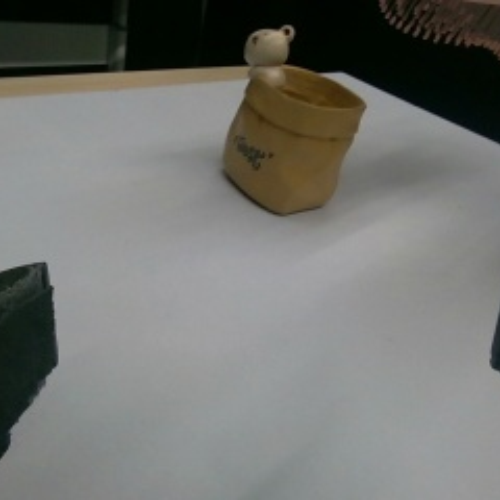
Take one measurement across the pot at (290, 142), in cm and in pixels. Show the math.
Physical size ≈ 7.7 cm
Opposite edges: (238, 110), (354, 134)
Apparent size = √((354 - 238)² + (134 - 110)²) = 118 px
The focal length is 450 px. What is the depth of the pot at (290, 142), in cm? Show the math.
Depth = focal length · physical size / apparent size = 450 · 7.7 / 118 = 29.4 cm
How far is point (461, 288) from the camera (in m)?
0.29
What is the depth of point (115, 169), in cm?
30.6
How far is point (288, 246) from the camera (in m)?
0.28
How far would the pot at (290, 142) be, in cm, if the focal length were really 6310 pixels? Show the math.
Depth = focal length · physical size / apparent size = 6310 · 7.7 / 118 = 411.8 cm
